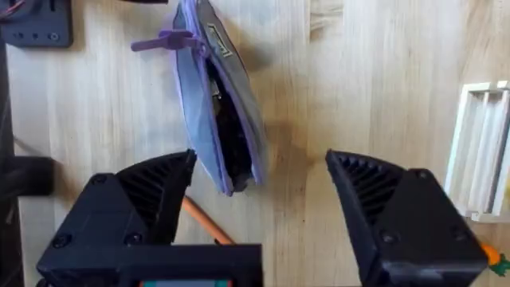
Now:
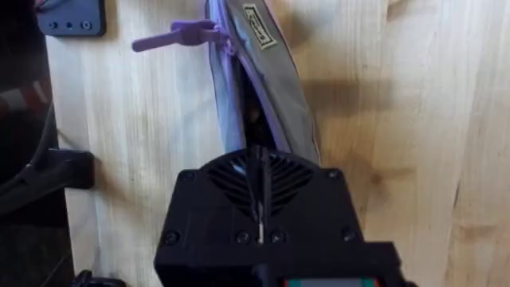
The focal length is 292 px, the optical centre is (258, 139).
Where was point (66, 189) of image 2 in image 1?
[20, 198]
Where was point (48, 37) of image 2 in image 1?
[9, 46]
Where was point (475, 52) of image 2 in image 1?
[368, 66]
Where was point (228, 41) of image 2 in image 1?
[203, 46]
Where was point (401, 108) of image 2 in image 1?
[324, 107]
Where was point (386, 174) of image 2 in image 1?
[317, 159]
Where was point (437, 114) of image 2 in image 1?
[349, 110]
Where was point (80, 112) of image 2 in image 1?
[42, 118]
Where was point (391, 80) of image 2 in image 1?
[316, 86]
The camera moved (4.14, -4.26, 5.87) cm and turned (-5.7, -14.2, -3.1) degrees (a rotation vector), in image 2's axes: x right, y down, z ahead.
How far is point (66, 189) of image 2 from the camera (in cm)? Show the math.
Match in image 1: (20, 198)
Lens distortion: small
Without the rotation = (20, 198) rotated by (5.7, 14.2, 3.1) degrees = (122, 153)
Parallax in x = 122 - 66 = 56 px
Pixels from centre = 122 - 258 = -136 px
Depth = (focal length * move right - pixels from centre * move ahead) / parallax = (292 * 4.14 - (-136) * 5.87) / 56 = (1208.88 - (-798.32)) / 56 = 2007.2 / 56 = 35.8 cm
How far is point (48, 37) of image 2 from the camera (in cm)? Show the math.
Match in image 1: (9, 46)
Lens distortion: small
Without the rotation = (9, 46) rotated by (5.7, 14.2, 3.1) degrees = (113, 20)
Parallax in x = 113 - 48 = 65 px
Pixels from centre = 113 - 258 = -145 px
Depth = (focal length * move right - pixels from centre * move ahead) / parallax = (292 * 4.14 - (-145) * 5.87) / 65 = (1208.88 - (-851.15)) / 65 = 2060.03 / 65 = 31.7 cm
